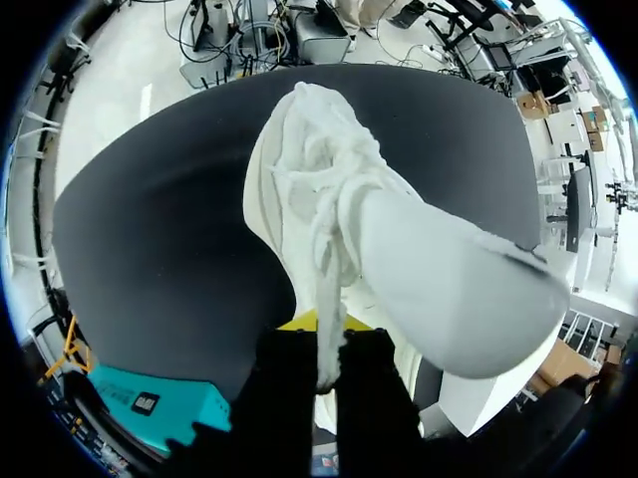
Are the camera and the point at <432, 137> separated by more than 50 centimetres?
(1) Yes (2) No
(2) No
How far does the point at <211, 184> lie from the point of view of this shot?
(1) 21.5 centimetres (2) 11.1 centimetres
(1) 21.5 centimetres
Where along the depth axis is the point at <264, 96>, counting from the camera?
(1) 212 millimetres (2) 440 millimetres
(1) 212 millimetres
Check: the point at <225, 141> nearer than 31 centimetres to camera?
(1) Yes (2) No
(1) Yes
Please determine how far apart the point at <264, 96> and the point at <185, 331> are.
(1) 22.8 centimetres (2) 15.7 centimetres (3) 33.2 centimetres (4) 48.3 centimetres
(3) 33.2 centimetres
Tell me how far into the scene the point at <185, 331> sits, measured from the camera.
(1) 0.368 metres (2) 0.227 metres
(2) 0.227 metres
